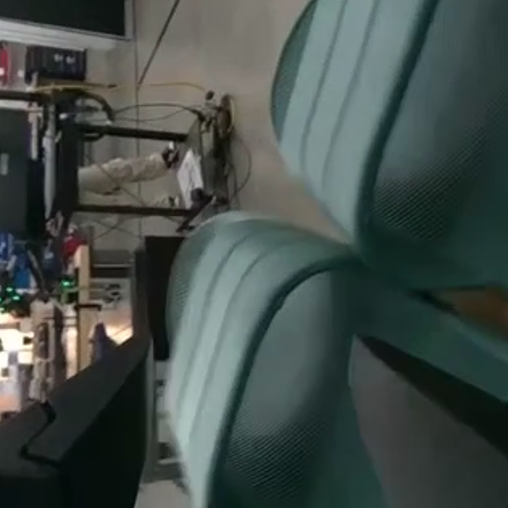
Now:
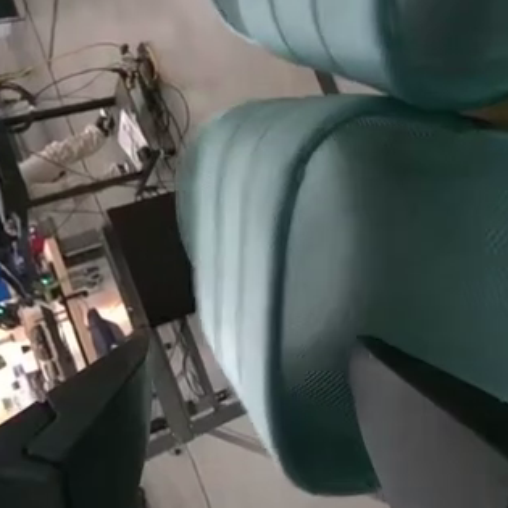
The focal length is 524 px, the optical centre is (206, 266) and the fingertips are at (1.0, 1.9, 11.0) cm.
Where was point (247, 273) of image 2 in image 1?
[216, 370]
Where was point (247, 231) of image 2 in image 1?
[225, 336]
